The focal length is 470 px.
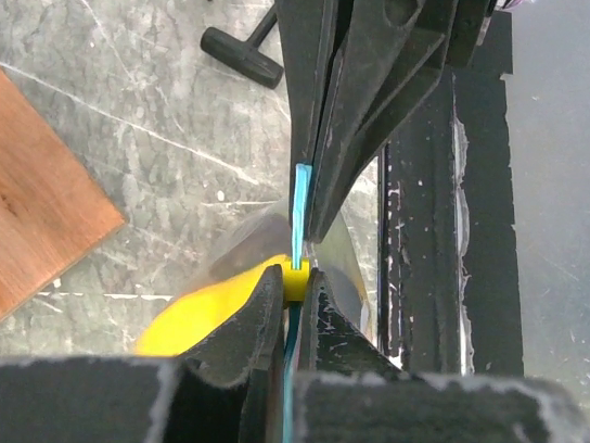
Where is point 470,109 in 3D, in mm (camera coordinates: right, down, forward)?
(161, -103, 422)

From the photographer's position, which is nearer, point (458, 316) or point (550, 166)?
point (458, 316)

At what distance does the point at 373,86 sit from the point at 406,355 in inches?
11.93

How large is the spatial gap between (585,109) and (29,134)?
0.49 meters

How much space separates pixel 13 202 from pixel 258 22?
0.25 metres

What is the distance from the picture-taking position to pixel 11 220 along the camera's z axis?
36.3 cm

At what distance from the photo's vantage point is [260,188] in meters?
0.40

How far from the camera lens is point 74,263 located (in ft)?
1.20

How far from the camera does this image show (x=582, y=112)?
0.43 m

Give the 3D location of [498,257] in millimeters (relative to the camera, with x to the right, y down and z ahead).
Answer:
(178, 32, 398)

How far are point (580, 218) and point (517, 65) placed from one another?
156 mm

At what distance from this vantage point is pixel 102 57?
407 mm

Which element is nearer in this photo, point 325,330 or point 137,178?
point 325,330

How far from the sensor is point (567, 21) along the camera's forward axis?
1.477 feet

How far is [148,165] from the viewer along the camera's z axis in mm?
393

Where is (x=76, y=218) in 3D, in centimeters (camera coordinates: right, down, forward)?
(-16.7, -0.2, 36.8)

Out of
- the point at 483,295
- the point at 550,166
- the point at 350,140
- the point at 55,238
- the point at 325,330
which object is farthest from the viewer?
the point at 550,166

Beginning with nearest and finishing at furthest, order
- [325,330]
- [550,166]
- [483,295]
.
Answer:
[325,330]
[483,295]
[550,166]

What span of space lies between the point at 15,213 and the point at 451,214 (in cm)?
35.1

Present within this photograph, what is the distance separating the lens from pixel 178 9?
42.1cm

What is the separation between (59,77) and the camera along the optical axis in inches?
15.76

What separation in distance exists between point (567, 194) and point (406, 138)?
16.0 cm

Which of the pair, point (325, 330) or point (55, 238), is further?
point (55, 238)
